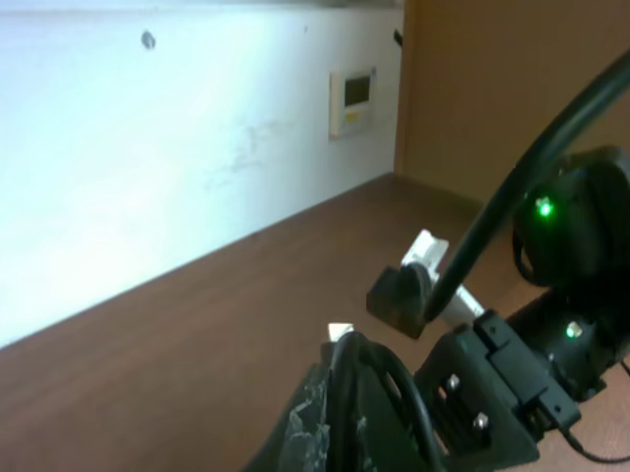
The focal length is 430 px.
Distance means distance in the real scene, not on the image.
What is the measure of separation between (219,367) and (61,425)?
0.16m

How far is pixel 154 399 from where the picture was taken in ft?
1.57

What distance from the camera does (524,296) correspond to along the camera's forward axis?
2.052ft

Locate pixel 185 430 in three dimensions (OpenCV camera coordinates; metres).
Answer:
(-0.131, 0.199, 0.443)

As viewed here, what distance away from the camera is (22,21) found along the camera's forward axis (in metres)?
0.46

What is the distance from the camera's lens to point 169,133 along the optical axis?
24.12 inches

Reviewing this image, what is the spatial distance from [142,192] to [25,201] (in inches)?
5.37

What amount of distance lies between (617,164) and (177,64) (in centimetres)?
54.3

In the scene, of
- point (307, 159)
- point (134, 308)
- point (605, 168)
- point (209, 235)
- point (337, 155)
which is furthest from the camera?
point (337, 155)

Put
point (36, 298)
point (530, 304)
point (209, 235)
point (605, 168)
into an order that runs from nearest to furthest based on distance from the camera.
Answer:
point (605, 168), point (530, 304), point (36, 298), point (209, 235)

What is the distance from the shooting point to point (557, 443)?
1.366ft

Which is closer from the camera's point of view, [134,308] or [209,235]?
[134,308]

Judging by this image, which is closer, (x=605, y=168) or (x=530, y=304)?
(x=605, y=168)

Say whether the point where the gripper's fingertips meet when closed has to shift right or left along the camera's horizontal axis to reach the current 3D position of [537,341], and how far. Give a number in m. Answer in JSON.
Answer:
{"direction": "right", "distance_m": 0.118}

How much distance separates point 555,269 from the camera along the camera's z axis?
240 mm

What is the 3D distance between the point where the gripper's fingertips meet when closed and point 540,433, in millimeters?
158

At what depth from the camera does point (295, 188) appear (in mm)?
833

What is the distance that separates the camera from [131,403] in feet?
1.56

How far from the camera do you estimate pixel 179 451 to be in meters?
0.42

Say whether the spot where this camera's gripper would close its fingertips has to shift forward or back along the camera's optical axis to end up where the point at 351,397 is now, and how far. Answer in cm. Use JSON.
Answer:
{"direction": "back", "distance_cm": 1.7}

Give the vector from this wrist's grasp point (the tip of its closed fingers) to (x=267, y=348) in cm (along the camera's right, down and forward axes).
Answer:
(-6.6, 10.7, 44.6)

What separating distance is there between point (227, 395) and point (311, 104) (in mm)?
526

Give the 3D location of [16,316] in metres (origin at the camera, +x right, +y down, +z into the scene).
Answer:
(-0.367, 0.100, 0.552)

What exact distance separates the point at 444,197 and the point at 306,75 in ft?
1.32

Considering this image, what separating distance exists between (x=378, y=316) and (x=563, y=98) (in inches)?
26.68

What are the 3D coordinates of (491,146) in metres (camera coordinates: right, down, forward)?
(0.371, -0.189, 0.867)

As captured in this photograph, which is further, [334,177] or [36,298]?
[334,177]
